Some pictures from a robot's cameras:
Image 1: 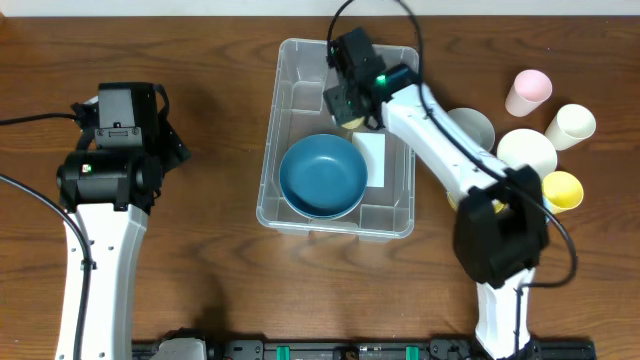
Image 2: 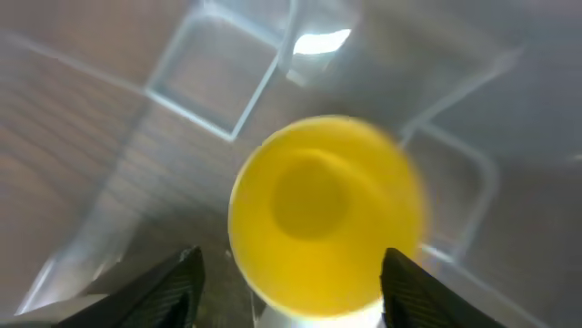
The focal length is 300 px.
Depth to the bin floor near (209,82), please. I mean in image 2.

about 209 mm

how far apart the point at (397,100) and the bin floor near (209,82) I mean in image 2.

about 135 mm

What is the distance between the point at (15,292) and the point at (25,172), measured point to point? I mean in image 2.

about 82 mm

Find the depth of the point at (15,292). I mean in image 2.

about 201 mm

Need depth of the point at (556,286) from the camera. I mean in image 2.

about 209 mm

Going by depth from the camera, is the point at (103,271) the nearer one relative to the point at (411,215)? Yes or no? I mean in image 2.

no

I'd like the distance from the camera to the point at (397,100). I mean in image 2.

about 211 mm

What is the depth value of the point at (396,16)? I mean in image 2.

about 214 mm

